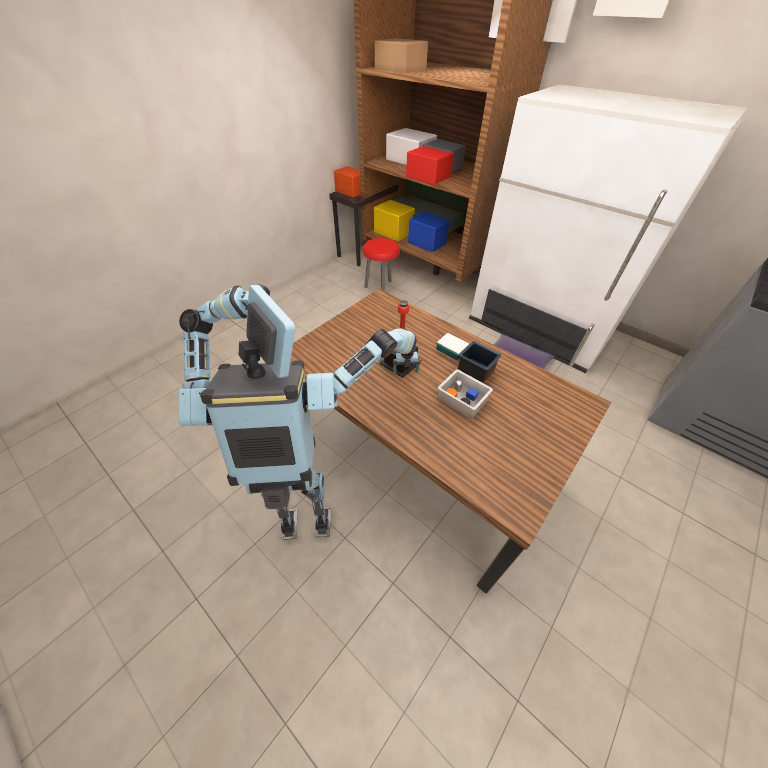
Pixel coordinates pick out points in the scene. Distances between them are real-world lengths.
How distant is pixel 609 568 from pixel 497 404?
1273 mm

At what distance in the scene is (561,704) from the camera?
1.780 metres

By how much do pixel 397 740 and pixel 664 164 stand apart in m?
3.450

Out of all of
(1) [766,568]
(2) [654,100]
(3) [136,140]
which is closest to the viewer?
(1) [766,568]

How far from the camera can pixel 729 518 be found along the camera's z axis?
7.919ft

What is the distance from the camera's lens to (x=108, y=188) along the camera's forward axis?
2630 millimetres

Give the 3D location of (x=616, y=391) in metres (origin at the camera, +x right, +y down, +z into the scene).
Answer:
(2.031, 0.066, 3.174)

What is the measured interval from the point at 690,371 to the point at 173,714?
12.037 feet

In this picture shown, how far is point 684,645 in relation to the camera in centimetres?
194.4

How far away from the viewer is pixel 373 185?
406.7 centimetres

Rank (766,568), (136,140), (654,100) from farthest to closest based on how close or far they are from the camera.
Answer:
1. (136,140)
2. (654,100)
3. (766,568)

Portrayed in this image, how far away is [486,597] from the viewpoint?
2092mm

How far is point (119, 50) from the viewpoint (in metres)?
2.336

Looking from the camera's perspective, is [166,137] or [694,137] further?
[166,137]

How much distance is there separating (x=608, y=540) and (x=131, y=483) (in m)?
3.232

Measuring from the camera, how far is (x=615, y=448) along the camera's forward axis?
9.115 ft

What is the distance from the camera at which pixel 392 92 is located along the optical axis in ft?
11.955

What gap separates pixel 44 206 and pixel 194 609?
2.755 m

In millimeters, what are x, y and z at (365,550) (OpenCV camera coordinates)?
(-115, 1037, 2263)

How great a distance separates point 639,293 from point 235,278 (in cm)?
404.0

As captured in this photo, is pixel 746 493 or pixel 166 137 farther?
pixel 166 137

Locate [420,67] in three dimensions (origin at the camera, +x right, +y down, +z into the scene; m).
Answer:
(0.320, -2.777, 3.187)
